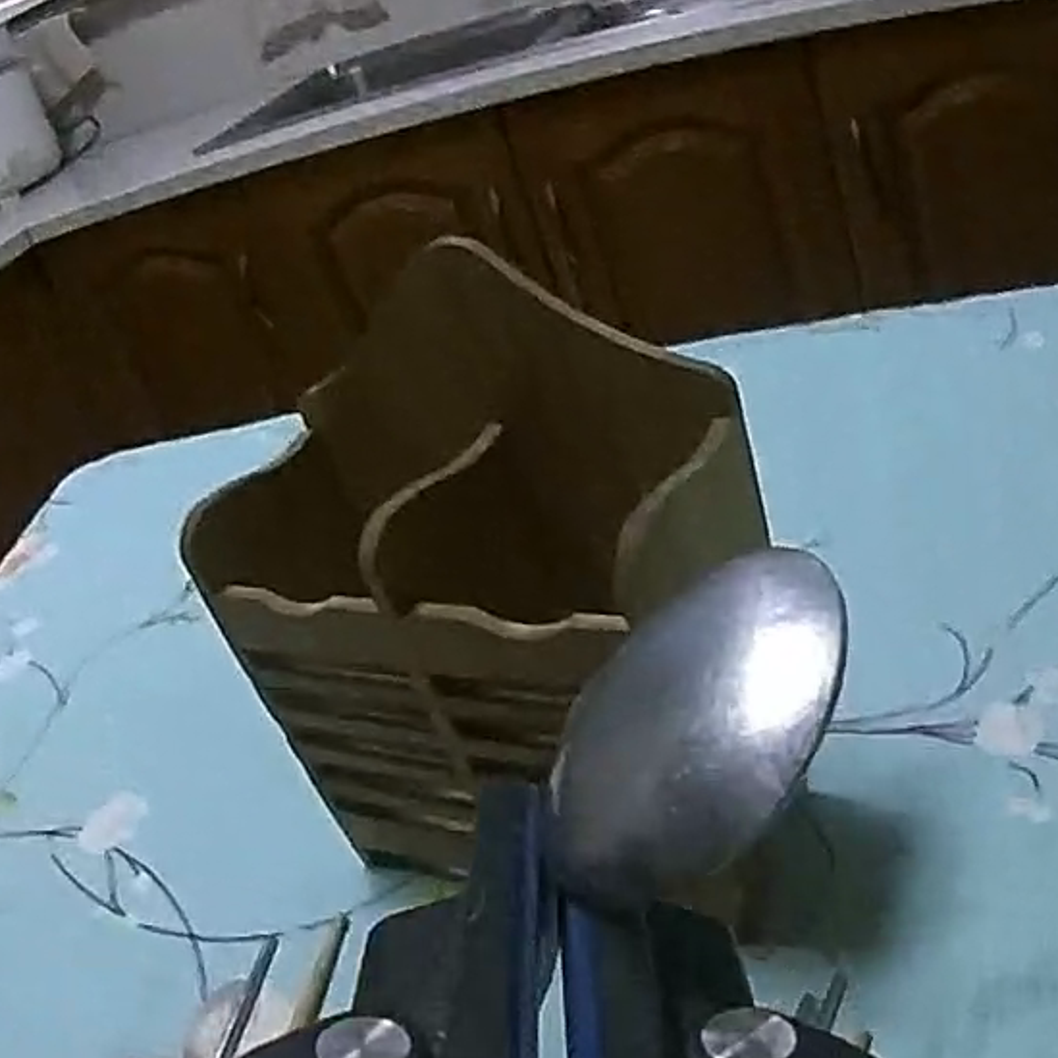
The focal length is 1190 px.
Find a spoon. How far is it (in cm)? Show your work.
Location: (694, 731)
Endpoints: (560, 884), (834, 580)
Apparent size = sqrt((834 - 560)**2 + (884 - 580)**2) = 409 px
True size ~ 3.7 cm
Distance = focal length * true size / apparent size = 1190 * 3.7 / 409 = 10.8 cm
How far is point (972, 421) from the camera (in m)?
0.49
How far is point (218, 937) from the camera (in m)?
0.37
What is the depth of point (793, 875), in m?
0.33
